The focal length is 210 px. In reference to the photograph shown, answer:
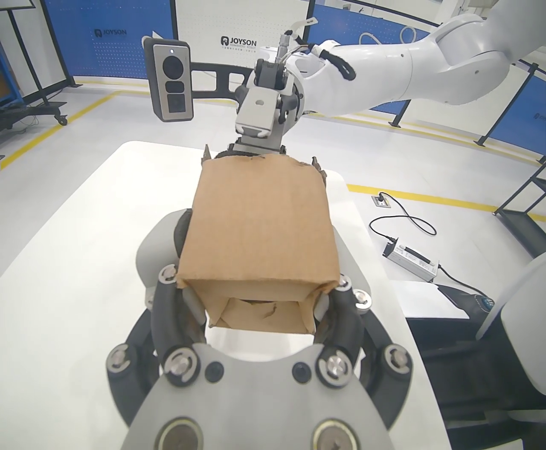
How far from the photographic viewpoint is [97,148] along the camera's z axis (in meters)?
1.58

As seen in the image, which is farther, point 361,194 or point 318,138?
point 318,138

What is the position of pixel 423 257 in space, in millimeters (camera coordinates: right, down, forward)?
(925, 164, 1126)

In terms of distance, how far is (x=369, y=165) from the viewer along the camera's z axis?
6.484ft

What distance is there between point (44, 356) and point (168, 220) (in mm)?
255

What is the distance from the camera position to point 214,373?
5.8 centimetres

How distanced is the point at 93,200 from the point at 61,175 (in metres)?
1.44

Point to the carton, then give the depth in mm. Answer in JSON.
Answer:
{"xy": [261, 229], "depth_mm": 98}

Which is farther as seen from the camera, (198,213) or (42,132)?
(42,132)

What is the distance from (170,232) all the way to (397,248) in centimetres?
134.6

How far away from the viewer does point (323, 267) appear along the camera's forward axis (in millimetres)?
87

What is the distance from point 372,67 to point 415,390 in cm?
40.9

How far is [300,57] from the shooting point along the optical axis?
0.737 feet

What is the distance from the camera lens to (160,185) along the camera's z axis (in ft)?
1.41

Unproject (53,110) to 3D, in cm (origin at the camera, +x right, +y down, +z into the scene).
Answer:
(-192.0, -109.4, 171.2)

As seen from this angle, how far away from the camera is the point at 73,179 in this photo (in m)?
1.29

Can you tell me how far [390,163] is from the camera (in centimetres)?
204.0

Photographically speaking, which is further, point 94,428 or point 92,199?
point 92,199
